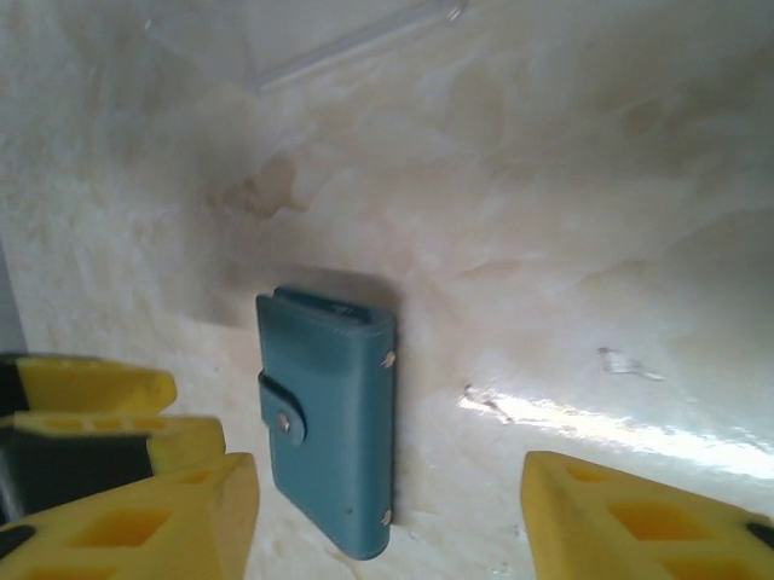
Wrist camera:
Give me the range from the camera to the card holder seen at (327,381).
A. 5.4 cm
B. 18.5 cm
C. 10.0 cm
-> B. 18.5 cm
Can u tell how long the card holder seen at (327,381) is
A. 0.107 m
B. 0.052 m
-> A. 0.107 m
